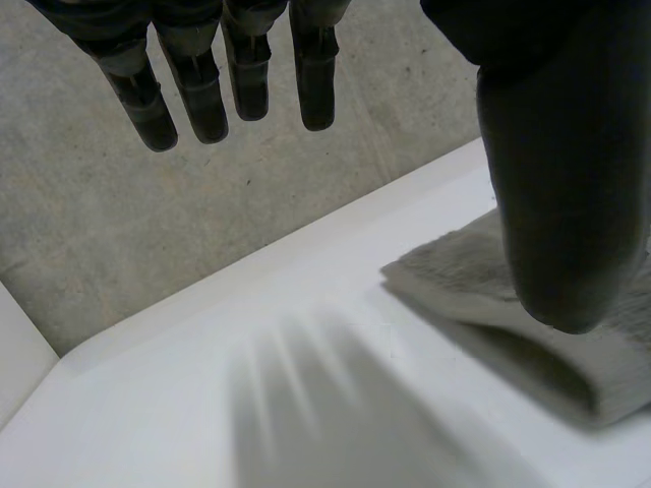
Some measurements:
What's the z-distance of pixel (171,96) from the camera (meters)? 0.552 m
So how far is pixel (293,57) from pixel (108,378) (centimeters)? 48.6 cm
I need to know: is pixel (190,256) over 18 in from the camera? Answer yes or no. Yes
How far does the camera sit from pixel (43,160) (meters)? 0.527 m
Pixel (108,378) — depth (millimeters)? 405 mm
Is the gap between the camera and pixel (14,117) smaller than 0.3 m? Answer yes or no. No
